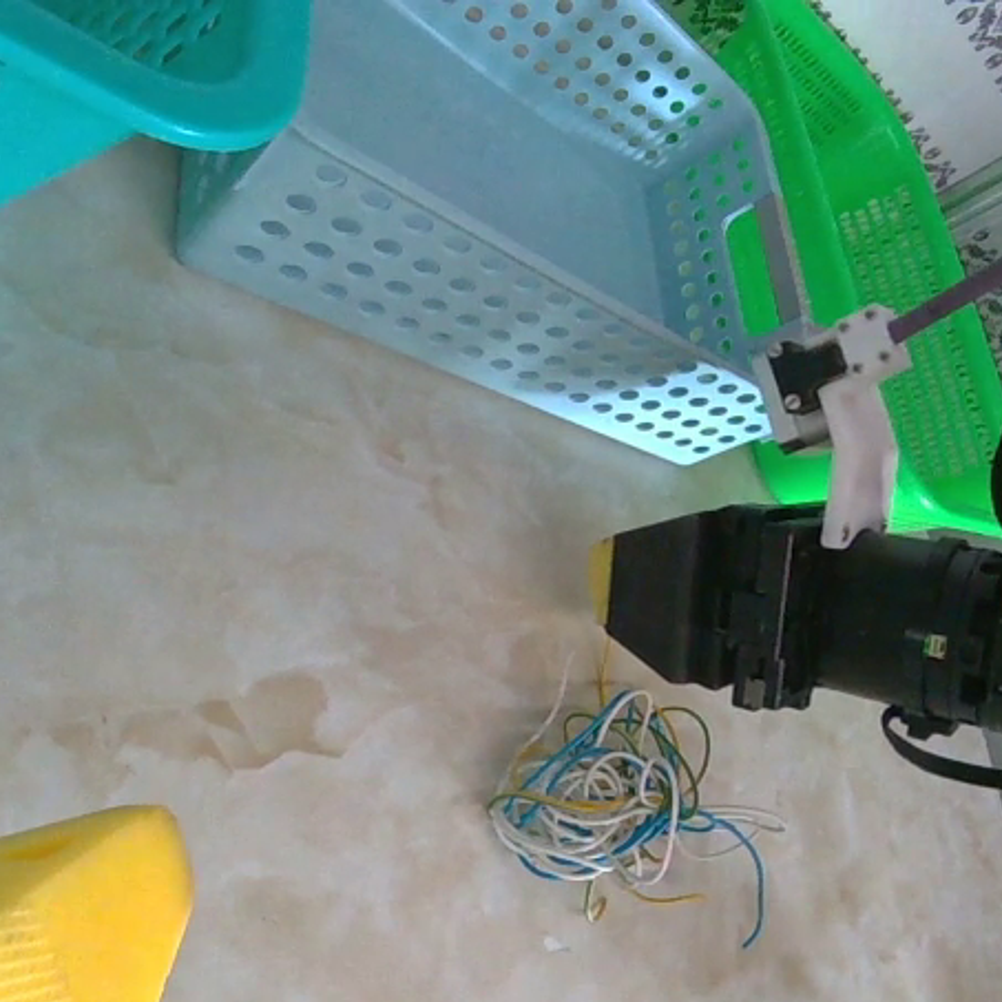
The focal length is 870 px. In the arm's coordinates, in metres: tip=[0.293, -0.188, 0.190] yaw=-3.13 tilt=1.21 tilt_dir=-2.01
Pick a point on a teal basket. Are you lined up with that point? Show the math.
Teal basket: pixel (226, 87)
Where the gripper would land, going straight down: (22, 953)
Error right in the image ≈ -0.049 m, after correcting for the viewing angle (in raw pixels, the point is right of the landing spot)
Error up in the image ≈ 0.151 m
Image right, in the arm's axes = (cos(yaw), sin(yaw)) = (cos(-3.13), sin(-3.13)) = (-1.000, -0.012)
Image up, in the arm's axes = (-sin(yaw), cos(yaw)) = (0.012, -1.000)
Move = error right × image right + error up × image up = -0.049 × (-1.000, -0.012) + 0.151 × (0.012, -1.000) = (0.051, -0.150) m
Target = tip + move = (0.293, -0.188) + (0.051, -0.150) = (0.344, -0.338) m
Distance to move = √(0.051² + (-0.150)²) = 0.158 m
Lined up (within 0.02 m)? 0.158 ≥ 0.02, so no
